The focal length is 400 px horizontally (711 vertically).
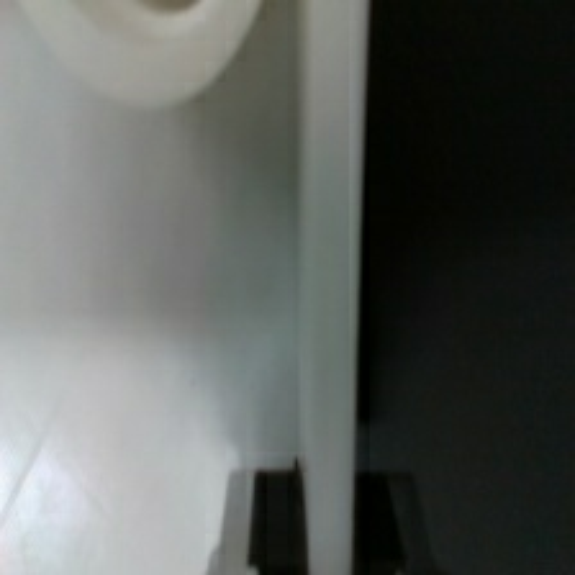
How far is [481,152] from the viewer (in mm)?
87

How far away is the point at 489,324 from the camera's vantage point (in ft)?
0.311

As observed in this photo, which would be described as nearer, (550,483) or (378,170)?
(378,170)

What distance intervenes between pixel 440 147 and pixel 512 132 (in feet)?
0.051

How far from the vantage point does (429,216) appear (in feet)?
0.291

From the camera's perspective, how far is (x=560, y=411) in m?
0.101

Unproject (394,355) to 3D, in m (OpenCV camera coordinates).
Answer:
(0.024, 0.010, 0.094)

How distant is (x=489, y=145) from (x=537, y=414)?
0.138 feet

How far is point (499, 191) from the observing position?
8.9cm

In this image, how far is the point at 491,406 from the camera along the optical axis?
99mm

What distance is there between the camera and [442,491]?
0.103 m

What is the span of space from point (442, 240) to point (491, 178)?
0.040 feet

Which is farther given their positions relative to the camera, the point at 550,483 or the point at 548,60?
the point at 550,483

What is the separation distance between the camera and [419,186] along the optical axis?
87 mm

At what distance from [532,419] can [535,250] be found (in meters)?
0.025

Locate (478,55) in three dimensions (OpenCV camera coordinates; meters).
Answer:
(0.038, -0.026, 0.083)

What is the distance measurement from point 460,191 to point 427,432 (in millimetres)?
34

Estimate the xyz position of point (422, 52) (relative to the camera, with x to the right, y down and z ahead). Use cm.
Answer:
(2.6, -2.6, 8.2)

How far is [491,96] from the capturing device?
3.33 inches

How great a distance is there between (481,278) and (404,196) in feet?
0.071
